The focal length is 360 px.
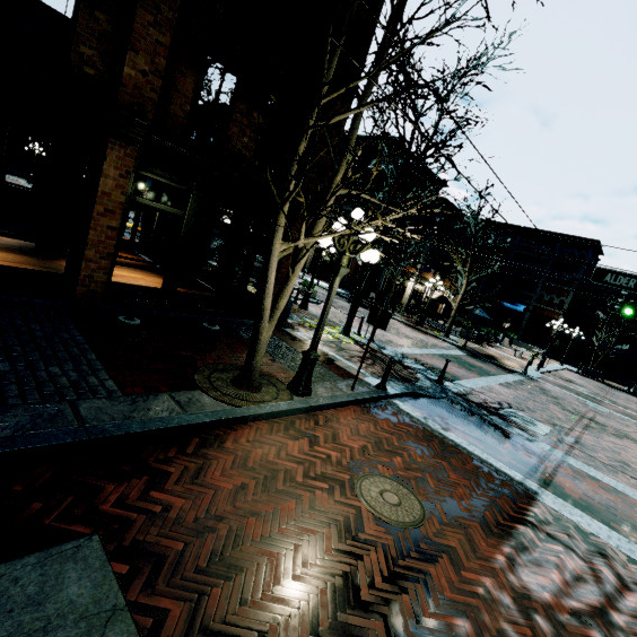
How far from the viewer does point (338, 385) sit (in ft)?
27.2

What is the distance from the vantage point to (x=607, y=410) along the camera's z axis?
1749 cm

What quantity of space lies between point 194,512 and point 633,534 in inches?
290

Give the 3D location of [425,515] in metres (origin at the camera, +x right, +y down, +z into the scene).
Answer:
(1.45, 2.68, 4.84)

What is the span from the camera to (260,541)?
3.65 meters

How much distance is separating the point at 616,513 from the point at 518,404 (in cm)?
622

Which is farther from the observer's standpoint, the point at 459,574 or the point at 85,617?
the point at 459,574

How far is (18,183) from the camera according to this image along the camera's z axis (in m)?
31.3

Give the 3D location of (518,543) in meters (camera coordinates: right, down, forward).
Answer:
(2.78, 3.12, 4.89)

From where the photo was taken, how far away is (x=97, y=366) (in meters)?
5.73

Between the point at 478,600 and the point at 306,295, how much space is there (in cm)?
1351

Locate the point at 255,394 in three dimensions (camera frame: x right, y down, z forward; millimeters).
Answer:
(-1101, 1364, 6472)

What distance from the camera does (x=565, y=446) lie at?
383 inches

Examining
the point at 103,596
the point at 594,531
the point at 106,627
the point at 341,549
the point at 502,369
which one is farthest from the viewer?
the point at 502,369

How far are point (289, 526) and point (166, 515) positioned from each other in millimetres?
1268

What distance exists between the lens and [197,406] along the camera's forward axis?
5.51m

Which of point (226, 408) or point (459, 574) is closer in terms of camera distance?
point (459, 574)

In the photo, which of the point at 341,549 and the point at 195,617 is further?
the point at 341,549

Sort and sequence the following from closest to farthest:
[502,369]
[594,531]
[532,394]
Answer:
[594,531] < [532,394] < [502,369]

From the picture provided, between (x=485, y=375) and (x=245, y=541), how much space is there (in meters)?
14.9

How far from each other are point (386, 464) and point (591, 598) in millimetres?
2901

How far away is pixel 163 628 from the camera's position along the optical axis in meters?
2.66

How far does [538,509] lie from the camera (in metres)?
5.93
